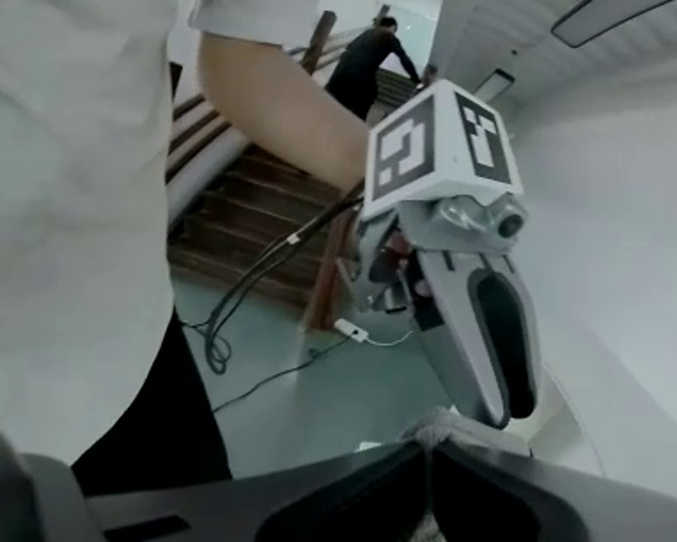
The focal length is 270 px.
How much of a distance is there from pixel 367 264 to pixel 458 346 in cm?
7.8

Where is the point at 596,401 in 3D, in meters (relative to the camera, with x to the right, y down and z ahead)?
(0.609, 0.313, 0.400)

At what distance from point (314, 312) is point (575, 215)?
1.788 m

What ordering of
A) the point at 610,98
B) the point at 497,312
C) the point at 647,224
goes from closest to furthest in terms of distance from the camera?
the point at 497,312 → the point at 647,224 → the point at 610,98

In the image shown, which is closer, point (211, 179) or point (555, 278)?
point (555, 278)

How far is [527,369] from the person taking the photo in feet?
0.396

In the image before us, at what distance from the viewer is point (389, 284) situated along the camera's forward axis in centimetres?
18.9

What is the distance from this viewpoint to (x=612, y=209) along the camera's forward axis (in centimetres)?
95.8

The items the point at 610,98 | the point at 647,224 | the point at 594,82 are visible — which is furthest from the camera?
the point at 594,82

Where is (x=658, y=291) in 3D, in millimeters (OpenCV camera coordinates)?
(1230, 31, 569)

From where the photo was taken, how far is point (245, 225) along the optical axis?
87.59 inches

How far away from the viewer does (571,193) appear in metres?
1.369

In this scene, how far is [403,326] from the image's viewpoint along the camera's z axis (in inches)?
79.03

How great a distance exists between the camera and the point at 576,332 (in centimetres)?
82.9

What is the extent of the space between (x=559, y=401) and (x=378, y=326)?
1334 mm

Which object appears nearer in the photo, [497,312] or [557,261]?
[497,312]

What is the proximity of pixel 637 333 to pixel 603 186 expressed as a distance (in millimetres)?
974

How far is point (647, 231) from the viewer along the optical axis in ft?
2.269

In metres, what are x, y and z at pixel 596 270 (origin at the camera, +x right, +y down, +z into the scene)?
(1.299, -0.051, 0.966)

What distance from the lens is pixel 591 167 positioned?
122.0 cm

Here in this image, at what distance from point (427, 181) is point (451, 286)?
5.5cm

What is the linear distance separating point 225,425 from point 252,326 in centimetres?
64.9

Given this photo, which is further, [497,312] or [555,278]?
[555,278]
